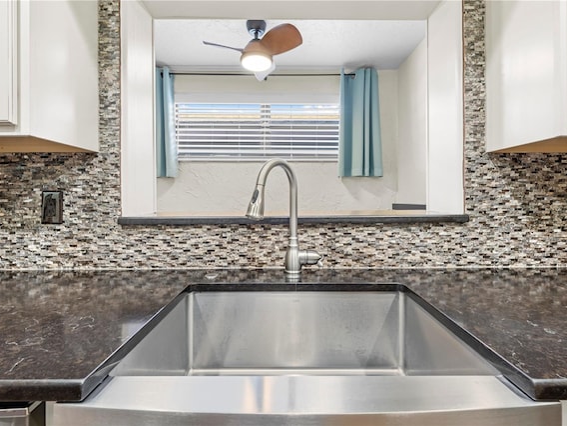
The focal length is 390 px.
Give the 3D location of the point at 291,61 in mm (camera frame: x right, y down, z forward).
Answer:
(81, -1436, 3700)

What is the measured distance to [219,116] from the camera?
391cm

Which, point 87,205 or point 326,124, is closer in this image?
point 87,205

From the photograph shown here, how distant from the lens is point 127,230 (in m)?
1.25

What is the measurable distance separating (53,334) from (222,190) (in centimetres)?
327

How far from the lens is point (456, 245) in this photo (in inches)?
49.1

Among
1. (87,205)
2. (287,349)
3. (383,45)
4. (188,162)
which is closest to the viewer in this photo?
(287,349)

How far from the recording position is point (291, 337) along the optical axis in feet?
3.38

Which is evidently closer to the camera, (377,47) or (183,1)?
(183,1)

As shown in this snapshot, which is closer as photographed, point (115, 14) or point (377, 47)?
point (115, 14)

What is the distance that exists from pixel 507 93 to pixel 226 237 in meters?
0.94

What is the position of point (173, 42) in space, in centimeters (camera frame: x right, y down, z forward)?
(-92, -142, 325)

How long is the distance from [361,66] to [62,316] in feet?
12.0

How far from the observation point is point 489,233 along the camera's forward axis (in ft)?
4.09

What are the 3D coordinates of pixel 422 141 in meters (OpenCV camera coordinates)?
(1.15, -0.59, 3.19)

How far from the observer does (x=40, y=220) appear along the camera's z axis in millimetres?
1236

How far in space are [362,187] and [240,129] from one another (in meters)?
1.36

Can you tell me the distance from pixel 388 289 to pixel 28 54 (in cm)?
105

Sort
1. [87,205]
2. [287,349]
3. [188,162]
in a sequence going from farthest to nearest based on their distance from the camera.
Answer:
[188,162] > [87,205] > [287,349]

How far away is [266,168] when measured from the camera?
1.10m

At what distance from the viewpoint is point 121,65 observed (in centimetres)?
125

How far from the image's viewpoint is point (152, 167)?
4.70 feet

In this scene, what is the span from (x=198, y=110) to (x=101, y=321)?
3458 millimetres
